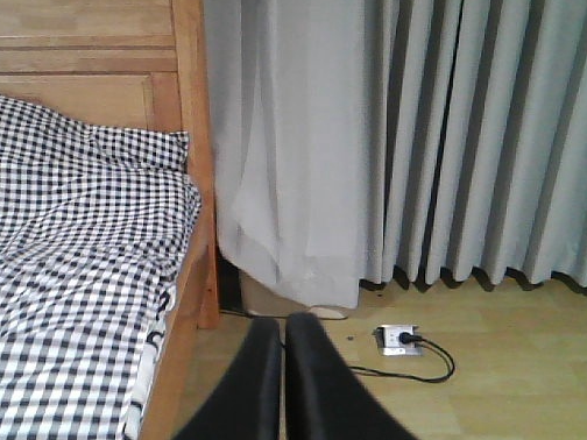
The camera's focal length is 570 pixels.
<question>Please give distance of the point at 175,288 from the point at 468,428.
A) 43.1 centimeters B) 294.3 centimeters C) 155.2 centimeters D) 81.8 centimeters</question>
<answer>D)</answer>
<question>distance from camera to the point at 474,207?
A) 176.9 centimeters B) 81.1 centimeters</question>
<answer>A)</answer>
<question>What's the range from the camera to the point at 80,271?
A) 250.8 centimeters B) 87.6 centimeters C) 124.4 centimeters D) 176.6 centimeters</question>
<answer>B)</answer>
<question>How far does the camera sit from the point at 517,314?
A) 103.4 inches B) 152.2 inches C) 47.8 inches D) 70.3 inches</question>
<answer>D)</answer>
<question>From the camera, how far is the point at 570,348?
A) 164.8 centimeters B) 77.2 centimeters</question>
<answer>A)</answer>
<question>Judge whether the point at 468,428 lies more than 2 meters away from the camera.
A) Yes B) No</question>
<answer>B)</answer>
